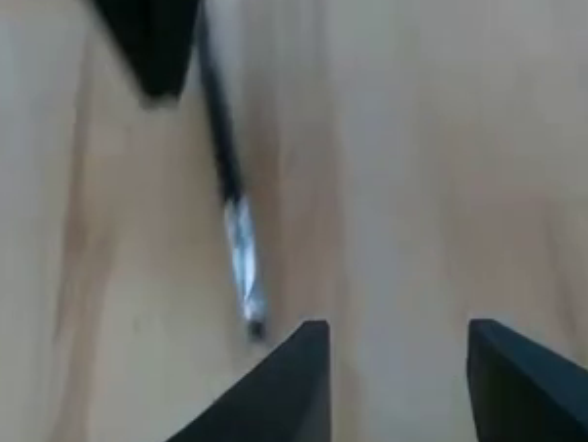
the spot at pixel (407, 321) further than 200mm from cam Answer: no
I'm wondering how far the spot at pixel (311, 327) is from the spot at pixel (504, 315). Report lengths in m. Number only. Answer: 0.058
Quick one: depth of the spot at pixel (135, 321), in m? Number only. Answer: 0.149
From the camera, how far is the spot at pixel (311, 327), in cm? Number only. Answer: 10.3
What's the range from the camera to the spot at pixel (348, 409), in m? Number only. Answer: 0.134
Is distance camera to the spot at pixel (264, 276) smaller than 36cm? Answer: yes
